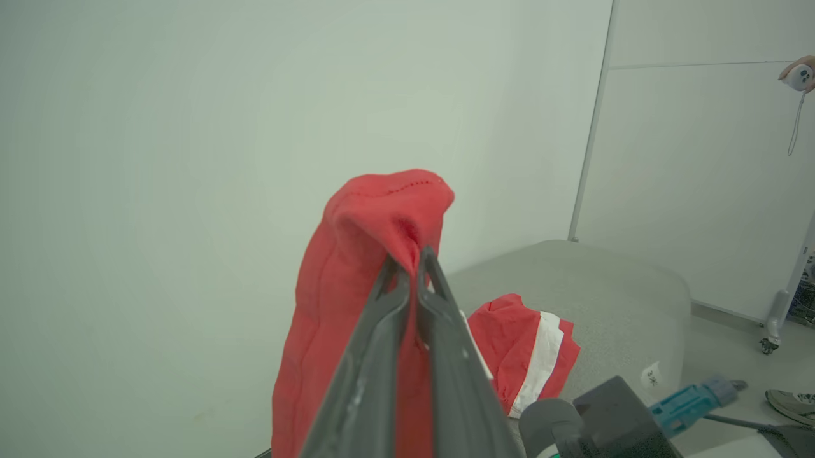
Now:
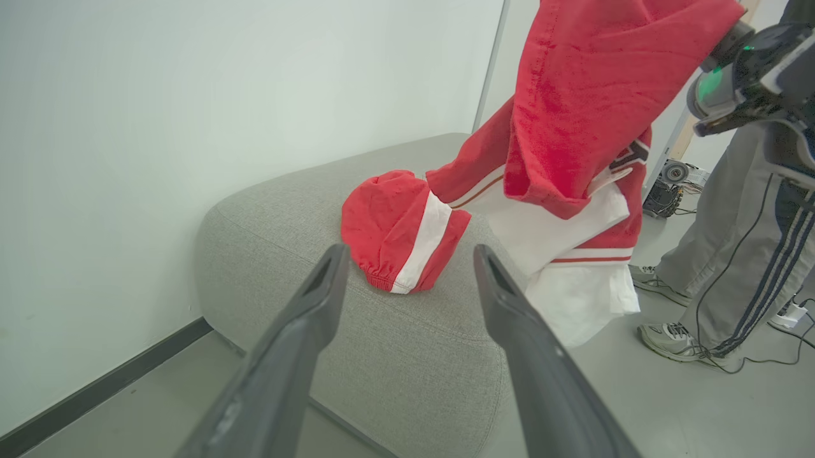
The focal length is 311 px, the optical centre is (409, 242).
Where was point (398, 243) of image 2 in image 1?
[513, 369]
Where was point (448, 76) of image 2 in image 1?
[543, 192]
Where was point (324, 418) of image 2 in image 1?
out of view
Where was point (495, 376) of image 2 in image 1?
out of view
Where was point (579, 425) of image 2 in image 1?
on the gripper
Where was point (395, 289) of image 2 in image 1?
[512, 413]
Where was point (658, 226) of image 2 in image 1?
out of view
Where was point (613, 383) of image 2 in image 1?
out of view
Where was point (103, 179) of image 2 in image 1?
[291, 300]
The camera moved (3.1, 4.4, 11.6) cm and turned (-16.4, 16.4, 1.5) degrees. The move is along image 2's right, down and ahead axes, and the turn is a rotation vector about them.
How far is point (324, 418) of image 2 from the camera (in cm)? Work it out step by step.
In image 1: out of view, so can't triangulate
Depth: about 55.2 cm
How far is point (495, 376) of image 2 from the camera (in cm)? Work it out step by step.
In image 1: out of view, so can't triangulate
Depth: about 35.8 cm
